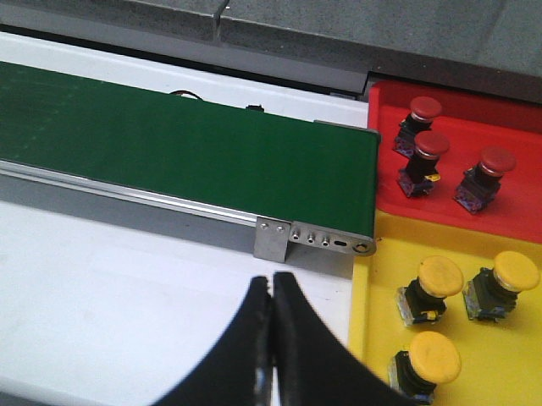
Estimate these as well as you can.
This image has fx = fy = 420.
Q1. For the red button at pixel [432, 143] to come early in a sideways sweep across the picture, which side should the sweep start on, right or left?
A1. Right

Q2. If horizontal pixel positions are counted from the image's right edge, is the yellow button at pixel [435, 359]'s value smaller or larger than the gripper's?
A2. Smaller

